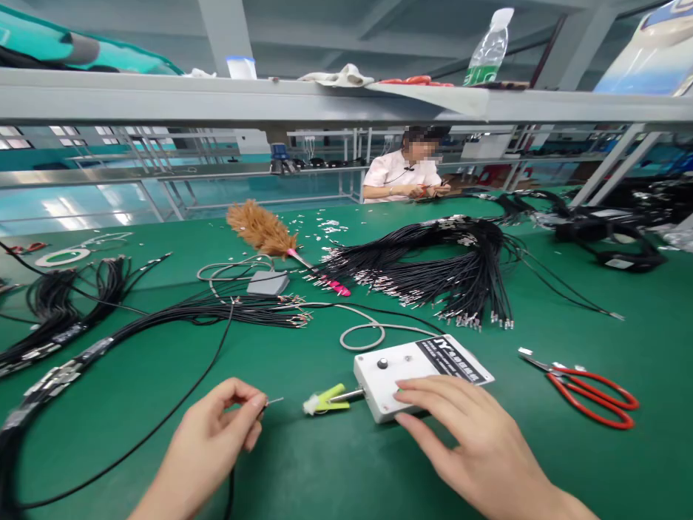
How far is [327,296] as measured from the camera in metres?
0.515

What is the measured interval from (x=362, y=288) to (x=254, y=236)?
43.9 centimetres

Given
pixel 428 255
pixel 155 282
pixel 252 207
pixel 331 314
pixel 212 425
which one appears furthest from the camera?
pixel 252 207

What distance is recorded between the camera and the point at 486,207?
1.180 m

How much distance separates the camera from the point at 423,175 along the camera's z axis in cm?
136.2

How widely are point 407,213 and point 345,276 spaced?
2.244 feet

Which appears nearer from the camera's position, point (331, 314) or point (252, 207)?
point (331, 314)

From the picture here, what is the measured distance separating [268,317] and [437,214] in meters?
0.985

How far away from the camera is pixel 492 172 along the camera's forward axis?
409.1 cm

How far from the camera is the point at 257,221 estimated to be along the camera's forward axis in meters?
0.750

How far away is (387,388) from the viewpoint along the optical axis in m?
0.288

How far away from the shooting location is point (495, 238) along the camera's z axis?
643 mm

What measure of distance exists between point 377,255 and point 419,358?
375 millimetres

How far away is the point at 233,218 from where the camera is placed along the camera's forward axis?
84.4cm

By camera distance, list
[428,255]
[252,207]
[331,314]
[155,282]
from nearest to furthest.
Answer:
1. [331,314]
2. [155,282]
3. [428,255]
4. [252,207]

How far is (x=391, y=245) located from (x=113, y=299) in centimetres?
70.5

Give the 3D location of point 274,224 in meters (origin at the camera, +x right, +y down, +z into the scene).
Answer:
(-0.235, -0.152, 0.742)

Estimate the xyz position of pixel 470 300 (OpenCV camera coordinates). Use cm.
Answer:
(25.7, 11.1, 49.9)

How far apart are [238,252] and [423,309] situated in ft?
1.842

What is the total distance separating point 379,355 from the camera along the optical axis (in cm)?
33.0

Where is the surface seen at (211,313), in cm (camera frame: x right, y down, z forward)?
(-27.4, 14.4, 45.4)

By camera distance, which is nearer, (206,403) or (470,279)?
(206,403)

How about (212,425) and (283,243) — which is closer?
(212,425)
